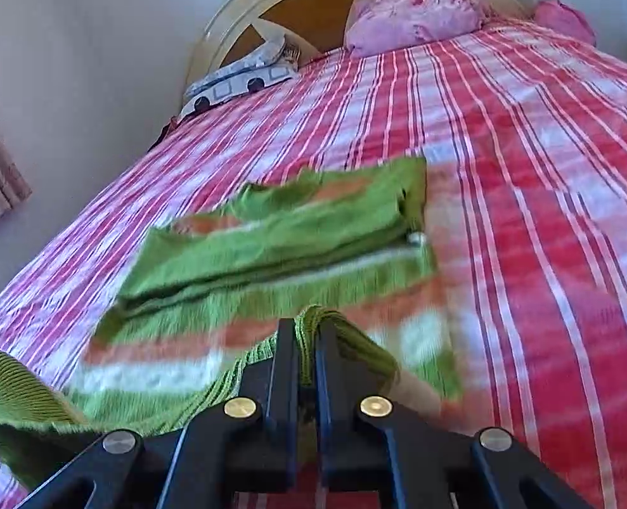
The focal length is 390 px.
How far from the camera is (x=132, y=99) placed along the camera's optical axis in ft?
6.825

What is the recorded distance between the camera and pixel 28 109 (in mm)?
1504

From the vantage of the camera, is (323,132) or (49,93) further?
(49,93)

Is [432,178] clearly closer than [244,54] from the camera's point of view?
Yes

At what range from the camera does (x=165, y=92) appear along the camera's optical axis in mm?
2020

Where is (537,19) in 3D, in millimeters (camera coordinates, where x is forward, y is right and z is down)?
(1218, 962, -965)

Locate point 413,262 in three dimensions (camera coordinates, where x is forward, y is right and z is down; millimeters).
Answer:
(317, 83, 7)

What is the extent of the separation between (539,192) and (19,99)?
217.1 centimetres

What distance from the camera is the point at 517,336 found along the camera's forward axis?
22.4 centimetres

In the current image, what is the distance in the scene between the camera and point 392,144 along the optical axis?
0.570 meters

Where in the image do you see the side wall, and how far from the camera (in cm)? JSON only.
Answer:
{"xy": [6, 25], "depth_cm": 131.8}

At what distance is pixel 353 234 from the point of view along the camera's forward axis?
1.210ft

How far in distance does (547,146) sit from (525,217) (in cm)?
16.3

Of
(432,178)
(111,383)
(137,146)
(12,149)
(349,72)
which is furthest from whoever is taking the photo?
(137,146)

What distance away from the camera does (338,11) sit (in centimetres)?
155.7

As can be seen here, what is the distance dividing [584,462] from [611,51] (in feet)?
7.042

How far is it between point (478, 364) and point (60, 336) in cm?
53.1

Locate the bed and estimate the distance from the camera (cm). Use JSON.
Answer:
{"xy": [549, 194], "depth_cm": 33.1}

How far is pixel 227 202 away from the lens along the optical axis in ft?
2.057
